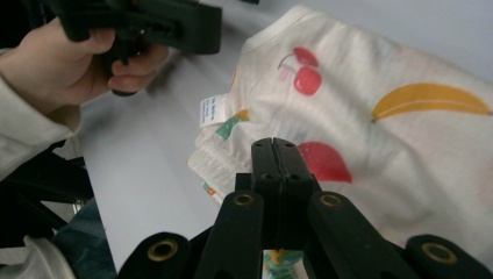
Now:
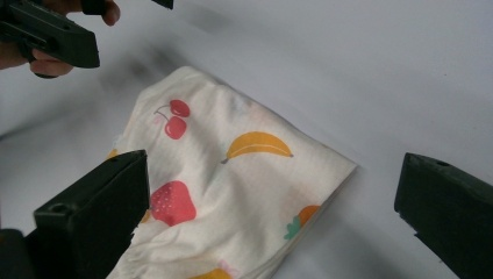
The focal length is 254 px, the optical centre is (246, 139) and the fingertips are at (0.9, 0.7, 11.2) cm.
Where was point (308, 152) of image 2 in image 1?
out of view
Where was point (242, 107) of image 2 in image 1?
[390, 52]
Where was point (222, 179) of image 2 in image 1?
[378, 144]
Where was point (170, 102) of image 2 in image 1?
[294, 50]
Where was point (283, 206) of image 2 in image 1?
[484, 183]
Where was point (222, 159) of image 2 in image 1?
[370, 119]
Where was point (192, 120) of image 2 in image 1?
[324, 71]
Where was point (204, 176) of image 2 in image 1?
[359, 136]
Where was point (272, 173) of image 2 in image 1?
[455, 138]
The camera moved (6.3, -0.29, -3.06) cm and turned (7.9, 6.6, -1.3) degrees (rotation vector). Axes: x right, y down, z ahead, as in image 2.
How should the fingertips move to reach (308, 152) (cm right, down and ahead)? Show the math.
Match in image 1: out of view, so can't triangulate
Estimated depth: about 14.6 cm
Right of the camera = (x - centre x) * depth / focal length = (308 - 246) * 14.6 / 254 = 3.6 cm
Down from the camera = (y - centre y) * depth / focal length = (152 - 139) * 14.6 / 254 = 0.7 cm
Offset = (right, down, depth) - fingertips = (3.6, 0.7, 14.6) - (0.9, 0.7, 11.2) = (2.7, 0.0, 3.4) cm
Is that point where the fingertips would close? no
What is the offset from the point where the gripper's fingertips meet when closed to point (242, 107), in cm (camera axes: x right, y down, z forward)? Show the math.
Match in image 1: (390, 52)
Lens distortion: small
Without the rotation = (390, 52) rotated by (-7.9, -6.6, 1.3) degrees = (351, 96)
Parallax in x = 351 - 242 = 109 px
Pixels from centre = 351 - 246 = 105 px
Depth = (focal length * move right - pixels from centre * move ahead) / parallax = (254 * 6.3 - 105 * (-3.06)) / 109 = (1600.2 - (-321.3)) / 109 = 1921.5 / 109 = 17.6 cm
Right of the camera = (x - centre x) * depth / focal length = (242 - 246) * 17.6 / 254 = -0.3 cm
Down from the camera = (y - centre y) * depth / focal length = (107 - 139) * 17.6 / 254 = -2.2 cm
Offset = (right, down, depth) - fingertips = (-0.3, -2.2, 17.6) - (0.9, 0.7, 11.2) = (-1.2, -2.9, 6.4) cm
Is that point where the fingertips would close? no
